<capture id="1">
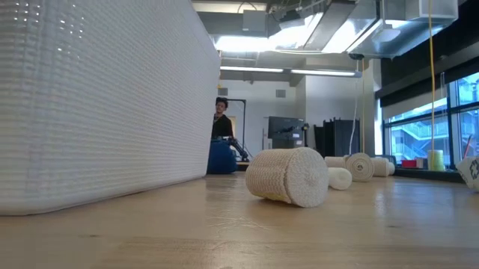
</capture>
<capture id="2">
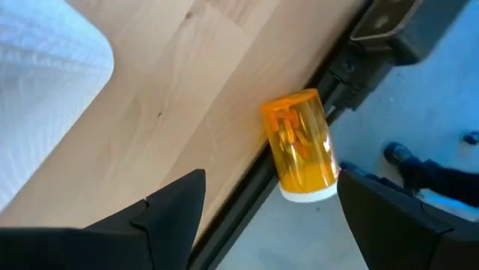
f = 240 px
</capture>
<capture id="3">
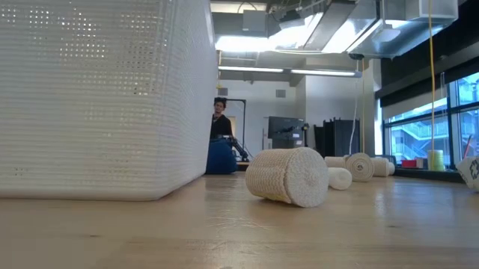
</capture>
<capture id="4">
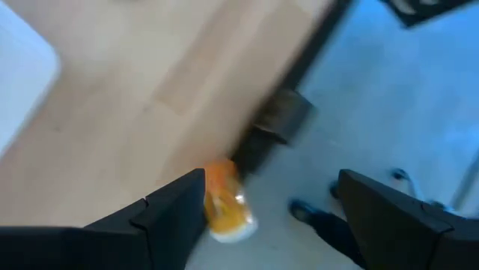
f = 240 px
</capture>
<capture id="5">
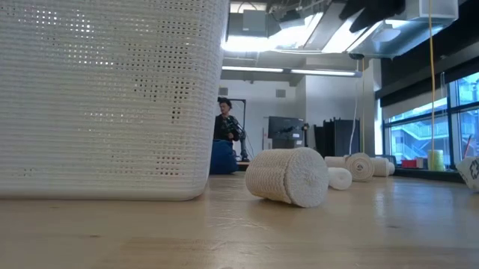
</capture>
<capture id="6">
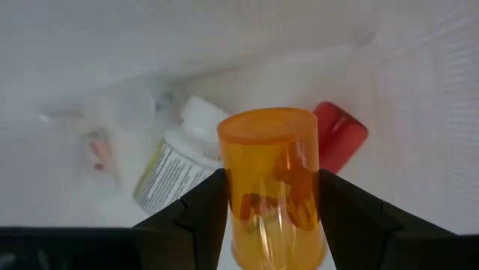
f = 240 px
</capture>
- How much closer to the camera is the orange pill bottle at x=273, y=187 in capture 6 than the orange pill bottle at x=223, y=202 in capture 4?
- 6.1 inches
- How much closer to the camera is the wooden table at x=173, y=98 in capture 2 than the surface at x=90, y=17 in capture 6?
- 1.4 inches
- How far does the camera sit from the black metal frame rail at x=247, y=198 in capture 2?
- approx. 7.8 inches
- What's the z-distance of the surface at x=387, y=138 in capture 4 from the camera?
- approx. 53.7 inches
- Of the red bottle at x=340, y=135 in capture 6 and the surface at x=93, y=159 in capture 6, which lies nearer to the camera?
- the red bottle at x=340, y=135 in capture 6
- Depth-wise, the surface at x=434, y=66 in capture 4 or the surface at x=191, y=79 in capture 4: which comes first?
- the surface at x=191, y=79 in capture 4
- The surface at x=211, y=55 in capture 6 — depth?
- approx. 7.8 inches
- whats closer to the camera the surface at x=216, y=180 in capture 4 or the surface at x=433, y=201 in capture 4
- the surface at x=216, y=180 in capture 4
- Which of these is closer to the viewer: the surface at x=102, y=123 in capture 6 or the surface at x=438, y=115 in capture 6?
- the surface at x=438, y=115 in capture 6
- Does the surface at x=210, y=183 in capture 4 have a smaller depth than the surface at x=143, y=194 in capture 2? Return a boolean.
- false
